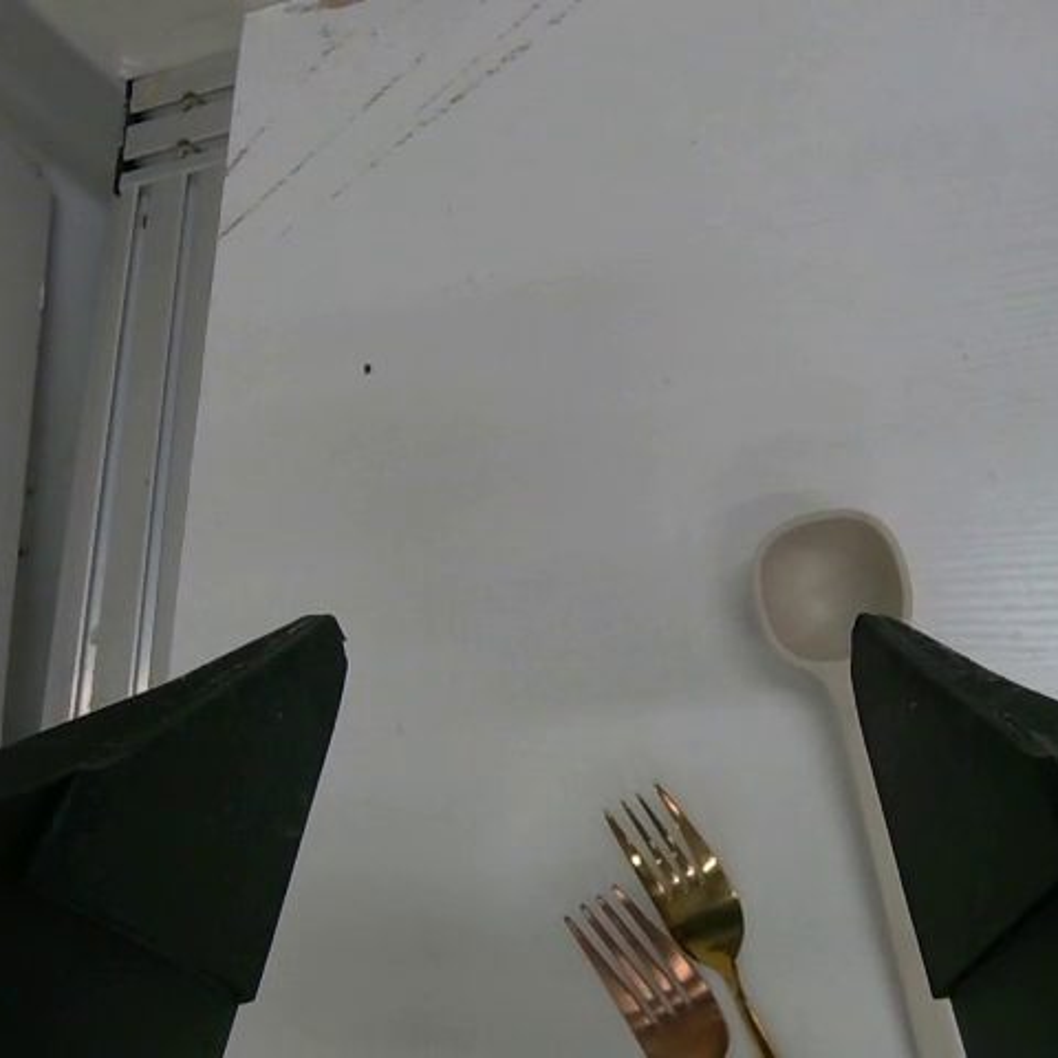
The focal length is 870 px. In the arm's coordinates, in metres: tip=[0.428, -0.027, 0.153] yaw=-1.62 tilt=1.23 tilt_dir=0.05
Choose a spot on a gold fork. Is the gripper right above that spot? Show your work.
Gold fork: pixel (693, 893)
Where the gripper would land: (717, 724)
Offset right in the image: about -0.009 m
Offset up in the image: about -0.050 m
Image right, in the arm's axes = (cos(yaw), sin(yaw)) = (cos(-1.62), sin(-1.62)) = (-0.049, -0.999)
Image up, in the arm's axes = (-sin(yaw), cos(yaw)) = (0.999, -0.049)
Move = offset right * image right + offset up * image up = -0.009 * (-0.049, -0.999) + (-0.050) * (0.999, -0.049) = (-0.050, 0.011) m
New position = tip + move = (0.428, -0.027) + (-0.050, 0.011) = (0.378, -0.016) m
Distance to move = sqrt((-0.050)^2 + 0.011^2) = 0.051 m
Lined up (within 0.02 m)? 0.051 >= 0.02, so no
